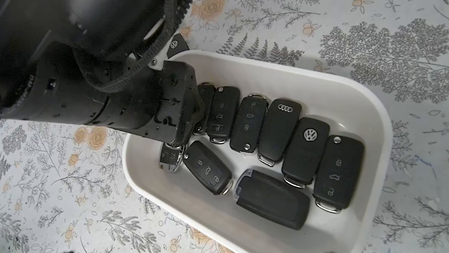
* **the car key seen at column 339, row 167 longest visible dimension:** 0.069 m
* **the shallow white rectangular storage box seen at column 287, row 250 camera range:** 0.244 m
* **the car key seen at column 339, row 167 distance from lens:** 0.239 m
